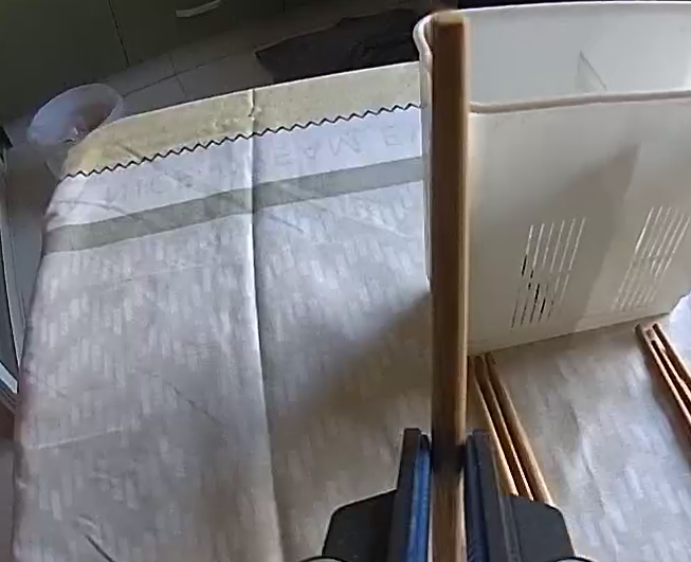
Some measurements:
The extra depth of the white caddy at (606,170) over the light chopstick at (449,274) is 11.0 cm.
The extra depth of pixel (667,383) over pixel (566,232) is 4.5 cm.
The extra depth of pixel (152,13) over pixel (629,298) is 129.8 cm.
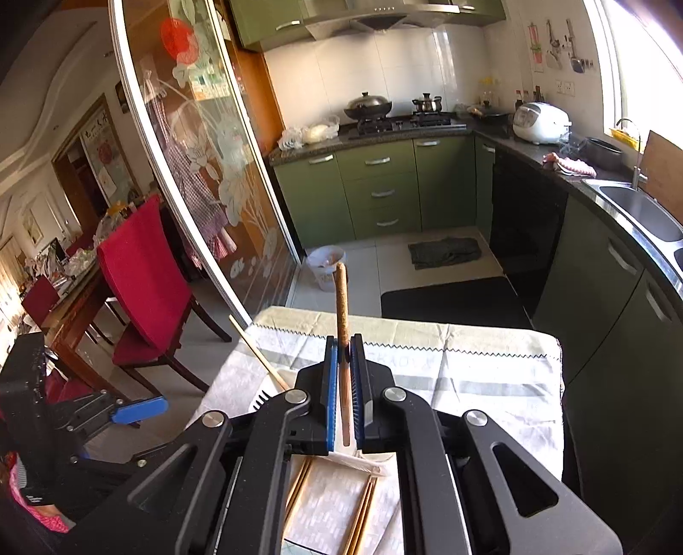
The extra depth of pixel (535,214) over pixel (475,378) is 50.5 cm.
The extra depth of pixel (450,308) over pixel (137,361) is 37.4 cm.
